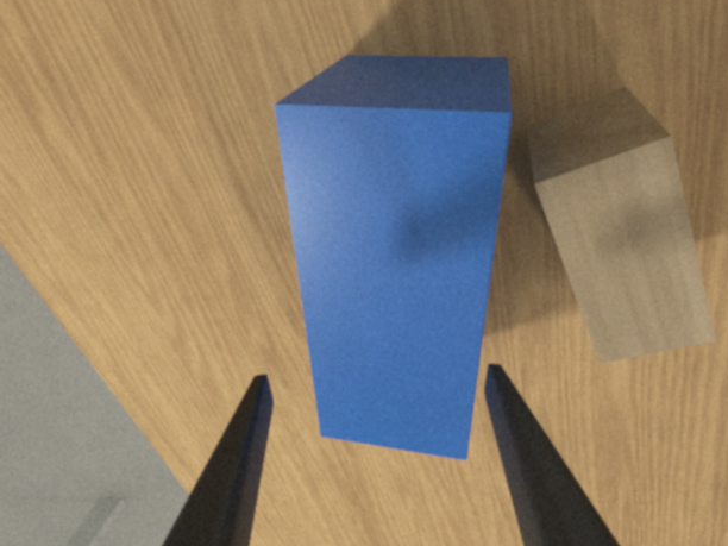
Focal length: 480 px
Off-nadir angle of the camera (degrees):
37
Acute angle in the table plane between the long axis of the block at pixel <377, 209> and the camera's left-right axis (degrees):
88
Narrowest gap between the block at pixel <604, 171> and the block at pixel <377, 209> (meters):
0.009
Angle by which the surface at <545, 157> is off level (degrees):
90
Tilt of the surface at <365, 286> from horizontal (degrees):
0
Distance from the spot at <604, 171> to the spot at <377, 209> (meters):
0.059
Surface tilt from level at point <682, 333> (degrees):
0
